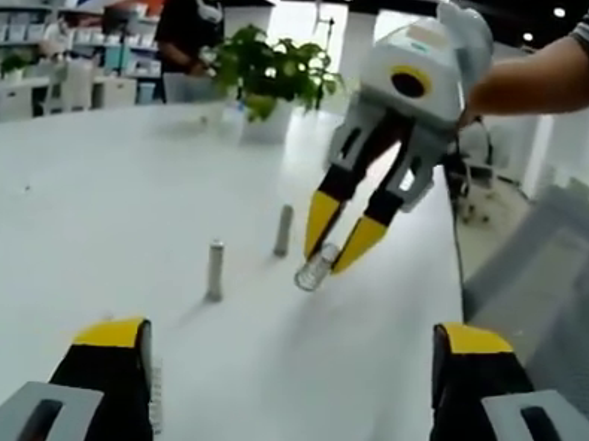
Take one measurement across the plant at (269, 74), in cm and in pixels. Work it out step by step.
Physical size ≈ 25.2 cm
Edges: (240, 99), (310, 42)
Size in pixels = √((310 - 240)² + (99 - 42)²) = 90 px
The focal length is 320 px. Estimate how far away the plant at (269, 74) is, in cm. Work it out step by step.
Distance from the camera = focal length · physical size / size in pixels = 320 · 25.2 / 90 = 89.6 cm
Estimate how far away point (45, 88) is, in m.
1.92
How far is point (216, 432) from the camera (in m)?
0.14
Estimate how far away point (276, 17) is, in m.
5.00
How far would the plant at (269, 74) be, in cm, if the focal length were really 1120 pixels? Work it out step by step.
Distance from the camera = focal length · physical size / size in pixels = 1120 · 25.2 / 90 = 313.6 cm
